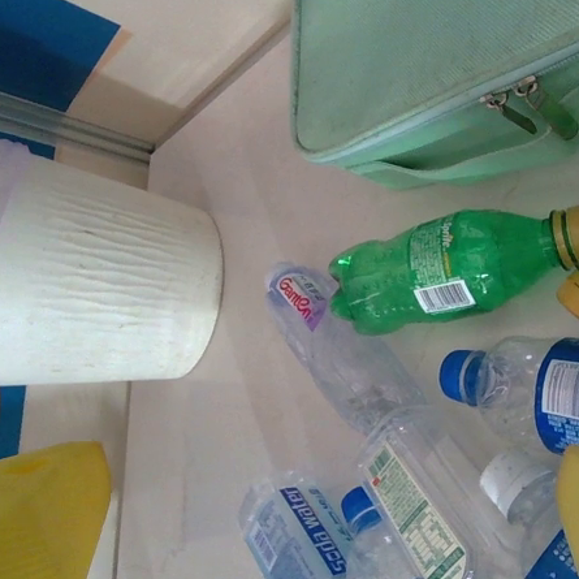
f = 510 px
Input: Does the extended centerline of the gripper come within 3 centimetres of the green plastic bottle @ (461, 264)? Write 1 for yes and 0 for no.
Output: 0
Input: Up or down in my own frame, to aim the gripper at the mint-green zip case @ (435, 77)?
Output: In the gripper's frame, the vertical direction toward the mint-green zip case @ (435, 77) is up.
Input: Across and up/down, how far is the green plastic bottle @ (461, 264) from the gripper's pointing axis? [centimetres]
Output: It's 6.8 centimetres to the right and 3.9 centimetres down in the gripper's frame.
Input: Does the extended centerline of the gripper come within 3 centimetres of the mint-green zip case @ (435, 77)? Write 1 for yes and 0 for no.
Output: 0
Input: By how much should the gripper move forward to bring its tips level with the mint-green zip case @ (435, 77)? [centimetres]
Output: Approx. 20.9 centimetres.
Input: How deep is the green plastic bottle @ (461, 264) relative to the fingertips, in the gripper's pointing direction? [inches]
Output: Something like 7.0 inches.
